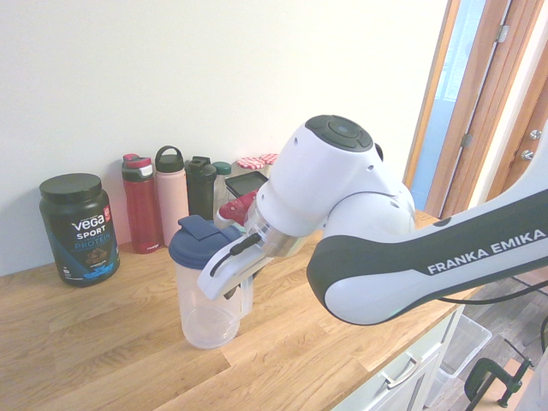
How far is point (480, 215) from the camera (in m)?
0.261
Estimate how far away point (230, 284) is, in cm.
43.2
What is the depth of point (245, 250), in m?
0.412
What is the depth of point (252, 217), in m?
0.411
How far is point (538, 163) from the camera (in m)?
0.254
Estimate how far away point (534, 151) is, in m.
0.270
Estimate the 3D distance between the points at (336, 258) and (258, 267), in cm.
19.1
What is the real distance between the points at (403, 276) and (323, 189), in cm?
11.2
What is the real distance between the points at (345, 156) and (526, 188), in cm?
14.2
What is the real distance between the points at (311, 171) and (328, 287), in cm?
11.3
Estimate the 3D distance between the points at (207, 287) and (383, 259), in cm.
22.8
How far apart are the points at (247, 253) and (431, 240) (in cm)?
21.4
